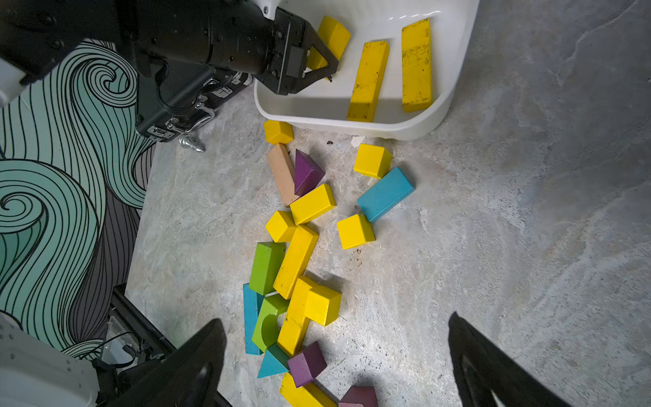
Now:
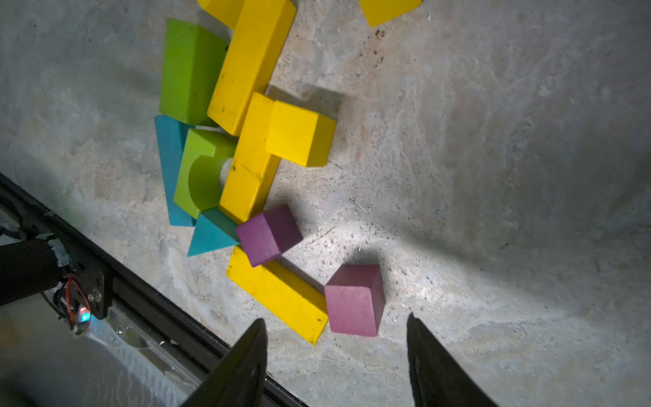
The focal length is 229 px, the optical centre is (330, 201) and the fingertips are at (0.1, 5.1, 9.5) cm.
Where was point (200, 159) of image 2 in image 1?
[269, 316]
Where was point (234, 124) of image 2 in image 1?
[287, 293]
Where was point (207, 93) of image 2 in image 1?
[274, 275]
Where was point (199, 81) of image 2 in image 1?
[270, 271]
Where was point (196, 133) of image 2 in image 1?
[267, 300]
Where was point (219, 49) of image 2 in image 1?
[281, 252]
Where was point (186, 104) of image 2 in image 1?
[263, 285]
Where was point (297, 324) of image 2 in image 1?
out of view
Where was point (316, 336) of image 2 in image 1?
out of view
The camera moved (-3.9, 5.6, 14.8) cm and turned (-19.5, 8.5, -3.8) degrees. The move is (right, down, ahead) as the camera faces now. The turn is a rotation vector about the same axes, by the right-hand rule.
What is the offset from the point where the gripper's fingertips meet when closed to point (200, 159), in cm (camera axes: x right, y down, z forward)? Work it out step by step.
In image 1: (269, 316)
Lens distortion: small, but non-square pixels can throw off triangulation
Depth by eye ≈ 16.9 cm
Right of the camera ≈ -9.6 cm
Down from the camera ≈ -2.9 cm
From the fingertips = (right, down, depth) - fingertips = (-9.6, -2.9, 16.9) - (0.1, 5.1, 9.5) = (-9.7, -8.0, 7.4) cm
Between the fingers? no
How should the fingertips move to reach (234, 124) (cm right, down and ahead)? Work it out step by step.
In image 1: (287, 293)
Lens distortion: small, but non-square pixels can throw off triangulation
Depth by eye ≈ 16.7 cm
Right of the camera ≈ -7.0 cm
Down from the camera ≈ -5.2 cm
From the fingertips = (right, down, depth) - fingertips = (-7.0, -5.2, 16.7) - (0.1, 5.1, 9.5) = (-7.1, -10.3, 7.2) cm
Between the fingers? no
